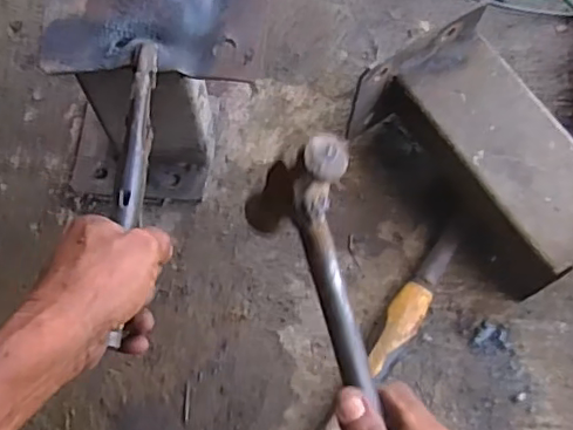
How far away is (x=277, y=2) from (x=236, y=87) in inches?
4.57

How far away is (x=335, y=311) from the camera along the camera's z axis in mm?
428

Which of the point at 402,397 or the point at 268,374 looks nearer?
the point at 402,397

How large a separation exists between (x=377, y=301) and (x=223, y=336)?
15.1cm

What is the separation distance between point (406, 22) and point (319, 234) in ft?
1.30

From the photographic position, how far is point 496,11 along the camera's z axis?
74.1cm

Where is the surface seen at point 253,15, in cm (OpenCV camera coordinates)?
(-2.4, -14.4, 48.0)

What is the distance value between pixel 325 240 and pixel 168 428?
11.10 inches

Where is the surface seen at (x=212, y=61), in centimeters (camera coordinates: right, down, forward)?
(-5.3, -10.9, 47.1)

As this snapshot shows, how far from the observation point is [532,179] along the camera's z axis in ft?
1.89

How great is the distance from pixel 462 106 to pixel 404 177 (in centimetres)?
10.1

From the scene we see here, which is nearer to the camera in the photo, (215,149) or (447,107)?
(447,107)

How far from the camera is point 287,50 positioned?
73.6cm

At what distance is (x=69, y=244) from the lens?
38.5cm

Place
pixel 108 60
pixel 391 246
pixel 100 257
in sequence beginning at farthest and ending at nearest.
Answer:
pixel 391 246
pixel 108 60
pixel 100 257

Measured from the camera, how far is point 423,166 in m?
0.67

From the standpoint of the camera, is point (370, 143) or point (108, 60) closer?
point (108, 60)

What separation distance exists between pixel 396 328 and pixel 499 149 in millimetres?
181

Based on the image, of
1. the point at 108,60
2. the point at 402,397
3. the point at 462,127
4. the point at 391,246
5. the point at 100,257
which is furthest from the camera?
the point at 391,246

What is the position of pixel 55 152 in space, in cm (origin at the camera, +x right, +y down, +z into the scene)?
(-24.6, -6.6, 69.4)

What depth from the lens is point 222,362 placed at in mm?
623

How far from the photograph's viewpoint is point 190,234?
0.67 meters

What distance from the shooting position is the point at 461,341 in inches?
24.64
